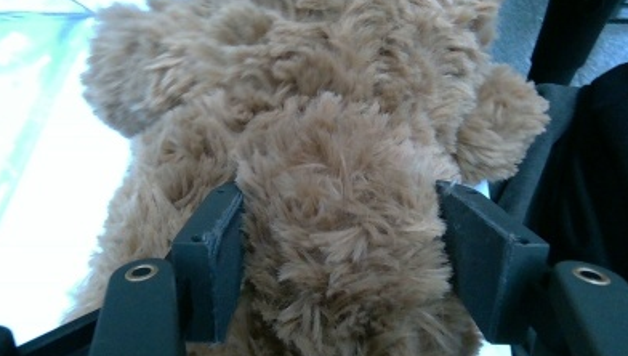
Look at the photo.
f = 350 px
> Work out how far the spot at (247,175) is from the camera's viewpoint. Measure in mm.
Roughly 91 mm
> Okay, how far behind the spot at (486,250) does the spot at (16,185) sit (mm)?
Roughly 147 mm
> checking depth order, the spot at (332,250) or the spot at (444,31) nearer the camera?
The spot at (332,250)
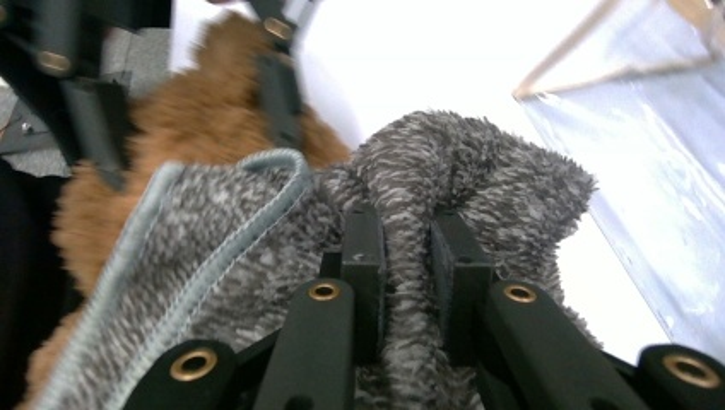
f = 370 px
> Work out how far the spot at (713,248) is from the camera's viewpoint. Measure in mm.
Roughly 236 mm
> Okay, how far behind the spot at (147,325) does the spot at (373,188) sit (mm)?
Roughly 20 mm
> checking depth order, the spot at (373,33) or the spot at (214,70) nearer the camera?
The spot at (214,70)
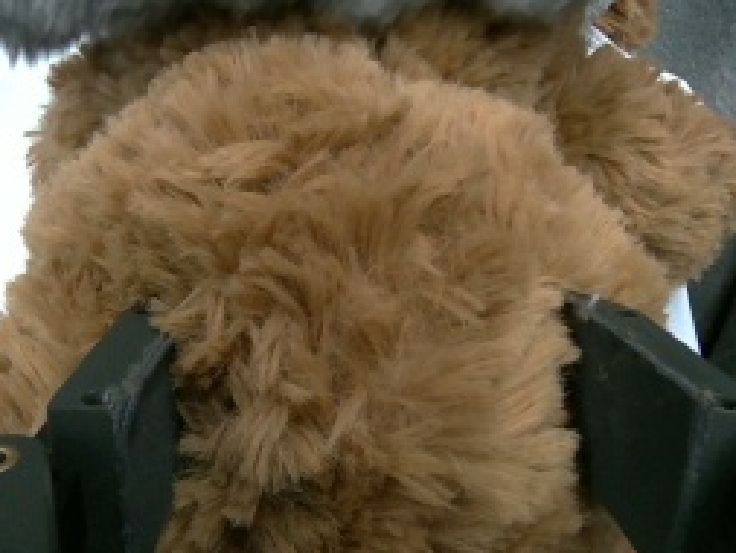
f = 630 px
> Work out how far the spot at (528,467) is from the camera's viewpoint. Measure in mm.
Roughly 79 mm
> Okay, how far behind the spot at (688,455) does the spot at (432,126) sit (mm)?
Roughly 28 mm
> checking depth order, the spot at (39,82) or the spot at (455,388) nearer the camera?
The spot at (455,388)
